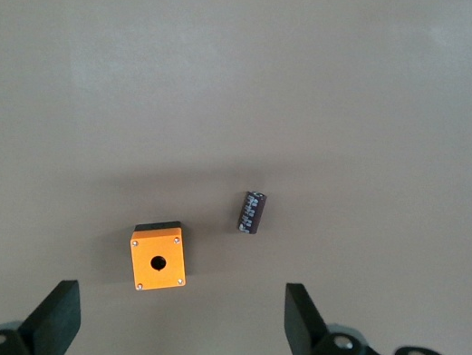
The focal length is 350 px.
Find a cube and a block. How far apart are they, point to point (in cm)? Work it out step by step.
Cube: at (158, 259), depth ≈ 51.0 cm
Block: at (252, 213), depth ≈ 53.7 cm
Difference in the image plane ≈ 15.2 cm
Depth difference = 53.7 − 51.0 = 2.7 cm
Total distance = √(difference in the image plane² + depth difference²) = √(15.2² + 2.7²) = 15.4 cm
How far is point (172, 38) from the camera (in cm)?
50.7
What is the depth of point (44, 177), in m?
0.523
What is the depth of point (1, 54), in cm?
48.9
